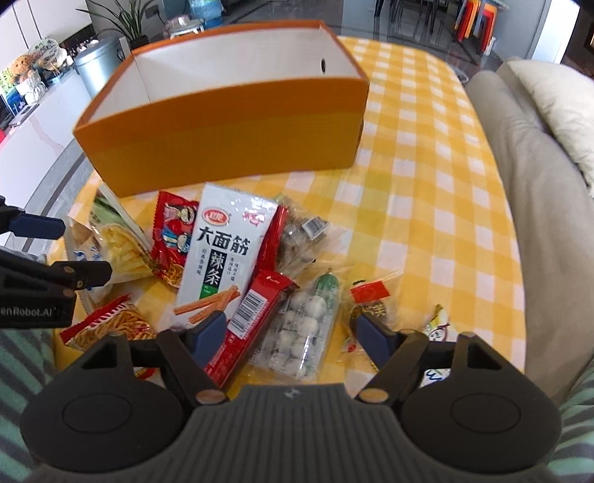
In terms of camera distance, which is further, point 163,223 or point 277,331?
point 163,223

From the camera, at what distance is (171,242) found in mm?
225

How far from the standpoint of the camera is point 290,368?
178 millimetres

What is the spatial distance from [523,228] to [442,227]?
0.277 meters

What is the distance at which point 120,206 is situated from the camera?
0.694ft

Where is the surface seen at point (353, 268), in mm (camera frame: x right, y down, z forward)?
(54, 15, 246)

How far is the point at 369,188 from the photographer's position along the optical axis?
11.44 inches

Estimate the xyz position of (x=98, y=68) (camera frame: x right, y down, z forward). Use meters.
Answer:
(-0.884, -0.832, 0.822)

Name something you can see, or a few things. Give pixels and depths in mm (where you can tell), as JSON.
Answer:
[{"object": "snack packs", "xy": [227, 253], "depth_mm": 208}, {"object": "table", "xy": [427, 193], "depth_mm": 287}, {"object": "sofa", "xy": [538, 186]}, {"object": "orange box", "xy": [223, 123], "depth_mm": 229}, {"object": "slippery fishball pack", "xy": [301, 327], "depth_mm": 191}]

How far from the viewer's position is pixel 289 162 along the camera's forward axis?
287 mm

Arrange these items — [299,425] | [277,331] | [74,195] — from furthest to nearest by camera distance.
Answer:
[74,195] > [277,331] > [299,425]

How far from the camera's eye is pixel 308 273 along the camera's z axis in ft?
0.800

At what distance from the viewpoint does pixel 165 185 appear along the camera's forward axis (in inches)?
11.26

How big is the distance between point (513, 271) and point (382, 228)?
17.0 cm

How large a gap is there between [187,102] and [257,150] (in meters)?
0.088

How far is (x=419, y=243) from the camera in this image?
257 mm

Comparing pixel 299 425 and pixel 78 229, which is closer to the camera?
pixel 299 425

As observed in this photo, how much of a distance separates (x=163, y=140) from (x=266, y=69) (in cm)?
23.5
